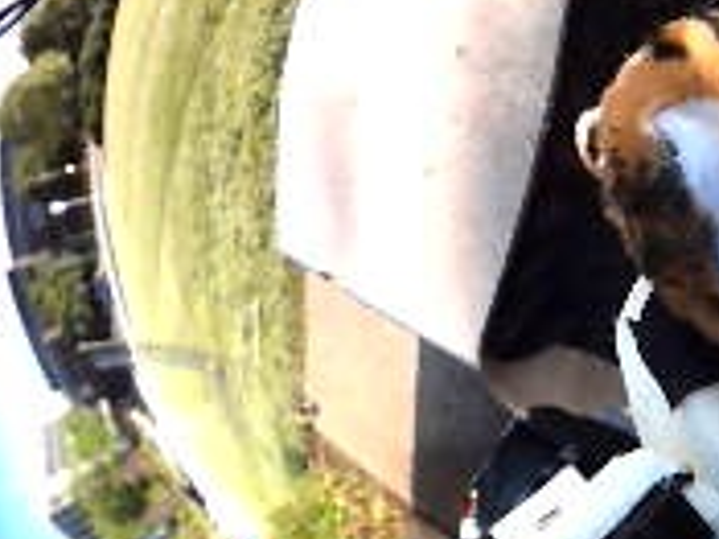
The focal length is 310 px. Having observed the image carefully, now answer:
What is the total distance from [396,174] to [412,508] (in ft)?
6.174

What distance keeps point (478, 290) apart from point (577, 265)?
0.365 ft

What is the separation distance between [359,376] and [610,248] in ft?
4.406

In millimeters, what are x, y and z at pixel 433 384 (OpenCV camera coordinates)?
(271, 436, 1106)

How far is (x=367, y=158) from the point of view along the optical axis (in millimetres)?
376

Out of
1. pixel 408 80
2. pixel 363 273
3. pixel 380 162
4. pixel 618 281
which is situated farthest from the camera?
pixel 363 273

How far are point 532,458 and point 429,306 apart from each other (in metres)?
0.423

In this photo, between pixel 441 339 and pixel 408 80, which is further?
pixel 441 339

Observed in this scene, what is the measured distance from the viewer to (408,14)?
28.4 cm

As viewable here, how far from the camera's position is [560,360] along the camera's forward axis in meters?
0.214

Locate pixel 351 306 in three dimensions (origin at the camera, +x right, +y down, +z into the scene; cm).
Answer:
(-3.8, 15.5, 131.7)

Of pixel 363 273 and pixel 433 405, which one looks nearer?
pixel 363 273

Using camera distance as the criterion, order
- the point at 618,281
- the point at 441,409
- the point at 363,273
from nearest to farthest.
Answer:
the point at 618,281
the point at 363,273
the point at 441,409

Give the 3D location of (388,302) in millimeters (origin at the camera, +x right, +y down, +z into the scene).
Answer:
(38, 45, 426)

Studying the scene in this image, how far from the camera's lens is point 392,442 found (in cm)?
141.0

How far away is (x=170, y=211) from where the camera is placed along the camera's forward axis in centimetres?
293.2

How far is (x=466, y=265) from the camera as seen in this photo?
1.063 ft

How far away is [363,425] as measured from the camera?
60.41 inches

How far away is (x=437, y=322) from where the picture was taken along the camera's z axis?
0.376 m

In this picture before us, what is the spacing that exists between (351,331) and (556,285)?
116.7 cm

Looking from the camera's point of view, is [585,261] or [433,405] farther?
[433,405]

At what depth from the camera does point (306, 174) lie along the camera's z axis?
0.465 metres

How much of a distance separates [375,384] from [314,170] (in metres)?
1.133
